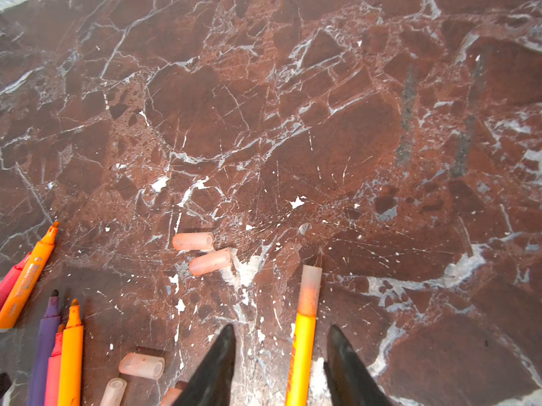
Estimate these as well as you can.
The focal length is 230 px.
> Is it false or true that the pen cap at (143, 365) lies on the side of the orange pen at (12, 309) opposite the right?
false
> If the image were rotated 90 degrees clockwise, would the pen cap at (143, 365) be below or above the orange pen at (12, 309)?
below
> If the robot shifts sideways to the camera's right, does it go away from or toward the purple pen at (50, 320)?
away from
> In the camera view, which side of the purple pen at (50, 320), right or left, faces away from the gripper?
left
